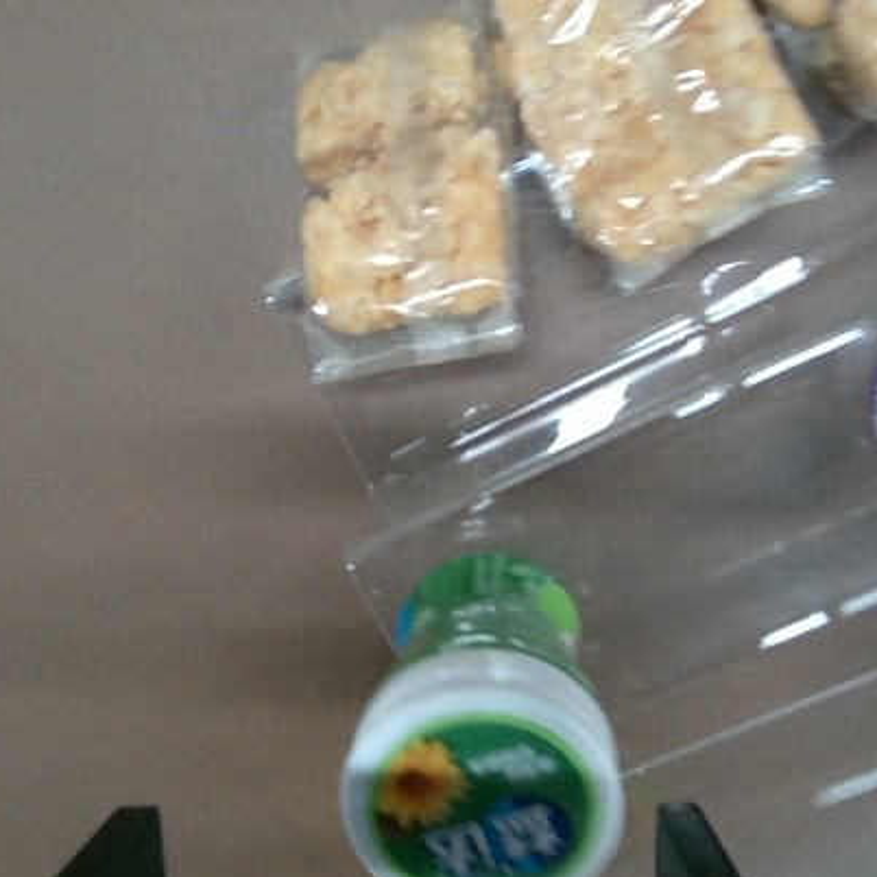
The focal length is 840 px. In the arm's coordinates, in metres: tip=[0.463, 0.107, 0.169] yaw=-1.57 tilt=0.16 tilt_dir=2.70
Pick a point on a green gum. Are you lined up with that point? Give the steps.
Green gum: pixel (481, 769)
Spot straight below the gripper: (421, 791)
Error right in the picture ~ 0.011 m
Error up in the picture ~ 0.005 m
Picture right, in the arm's axes = (cos(yaw), sin(yaw)) = (cos(-1.57), sin(-1.57)) = (0.001, -1.000)
Picture up, in the arm's axes = (-sin(yaw), cos(yaw)) = (1.000, 0.001)
Move = error right * picture right + error up * picture up = 0.011 * (0.001, -1.000) + 0.005 * (1.000, 0.001) = (0.005, -0.011) m
Goal = tip + move = (0.463, 0.107) + (0.005, -0.011) = (0.468, 0.096) m
Length of the move = sqrt(0.005**2 + (-0.011)**2) = 0.012 m
Lined up (within 0.02 m)? 0.012 < 0.02, so yes
